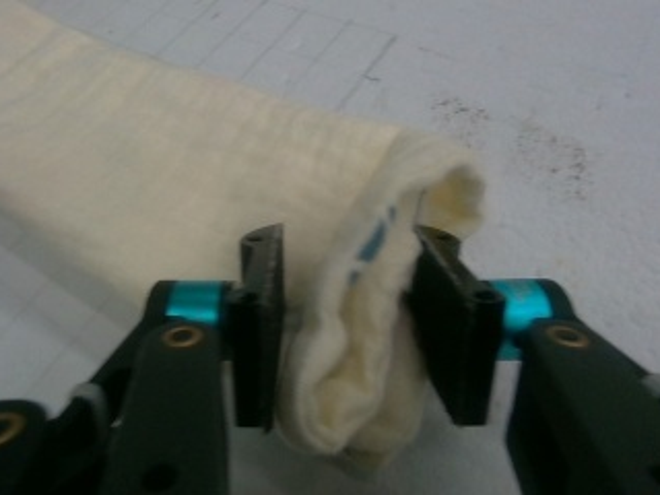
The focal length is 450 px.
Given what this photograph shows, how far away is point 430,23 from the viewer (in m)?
0.17

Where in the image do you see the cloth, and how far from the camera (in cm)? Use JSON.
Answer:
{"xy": [118, 133], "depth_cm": 14.3}

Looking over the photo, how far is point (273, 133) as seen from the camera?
127 mm

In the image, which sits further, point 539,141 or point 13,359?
point 539,141

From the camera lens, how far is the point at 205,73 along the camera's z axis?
0.15 m

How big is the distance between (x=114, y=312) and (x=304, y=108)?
79mm

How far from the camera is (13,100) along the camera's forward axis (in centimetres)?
14.7

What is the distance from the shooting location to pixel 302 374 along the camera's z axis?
8.1cm

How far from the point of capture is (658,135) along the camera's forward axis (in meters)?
0.13

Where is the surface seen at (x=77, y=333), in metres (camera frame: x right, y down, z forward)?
(-0.066, 0.022, 0.112)

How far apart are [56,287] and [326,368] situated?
8.4 centimetres

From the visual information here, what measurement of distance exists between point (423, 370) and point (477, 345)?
0.065 ft

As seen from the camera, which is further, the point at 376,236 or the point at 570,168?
the point at 570,168

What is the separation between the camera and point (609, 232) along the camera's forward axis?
0.12 m

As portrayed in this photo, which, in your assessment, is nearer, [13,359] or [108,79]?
[13,359]

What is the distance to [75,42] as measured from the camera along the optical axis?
6.29 inches

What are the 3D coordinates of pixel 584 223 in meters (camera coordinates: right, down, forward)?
(0.066, -0.006, 0.120)
